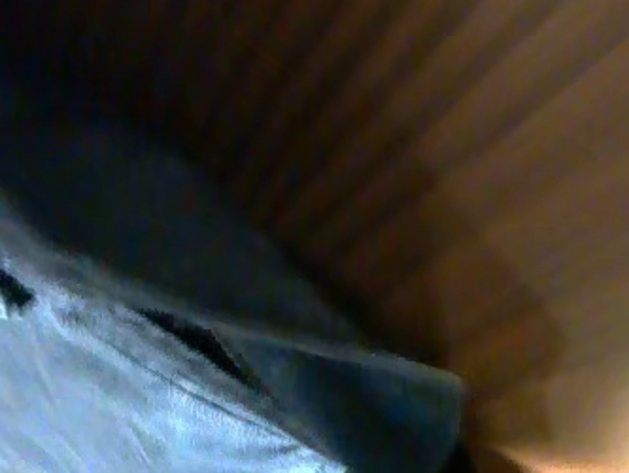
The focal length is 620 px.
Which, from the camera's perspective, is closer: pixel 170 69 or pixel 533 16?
pixel 533 16

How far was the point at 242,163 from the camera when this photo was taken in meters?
0.08

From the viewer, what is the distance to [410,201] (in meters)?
0.07

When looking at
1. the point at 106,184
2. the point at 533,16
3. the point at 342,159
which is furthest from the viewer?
the point at 106,184

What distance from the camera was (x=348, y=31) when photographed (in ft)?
0.21

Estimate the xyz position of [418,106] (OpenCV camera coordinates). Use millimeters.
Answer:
(11, -14, 64)

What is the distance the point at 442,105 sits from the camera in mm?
62

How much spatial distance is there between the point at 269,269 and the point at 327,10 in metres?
0.04

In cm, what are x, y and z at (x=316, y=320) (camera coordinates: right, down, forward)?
(0.1, 1.2, 8.6)

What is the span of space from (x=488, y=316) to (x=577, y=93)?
0.03 meters

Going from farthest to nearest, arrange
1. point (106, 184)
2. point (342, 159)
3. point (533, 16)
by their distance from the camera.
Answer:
point (106, 184), point (342, 159), point (533, 16)

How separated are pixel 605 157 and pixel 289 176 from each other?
0.04 m

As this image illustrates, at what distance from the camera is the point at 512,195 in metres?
0.06

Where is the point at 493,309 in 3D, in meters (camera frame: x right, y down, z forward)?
(0.022, 0.009, 0.071)

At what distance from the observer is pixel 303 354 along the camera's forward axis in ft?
0.29

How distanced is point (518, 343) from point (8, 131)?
0.273ft

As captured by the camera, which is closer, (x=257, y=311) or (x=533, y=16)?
(x=533, y=16)

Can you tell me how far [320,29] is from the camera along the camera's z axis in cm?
6.5

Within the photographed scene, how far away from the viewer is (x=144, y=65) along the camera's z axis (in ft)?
0.27

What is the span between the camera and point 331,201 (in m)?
0.08

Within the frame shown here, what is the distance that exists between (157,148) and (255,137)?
1.8 cm

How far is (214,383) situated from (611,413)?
0.07 meters
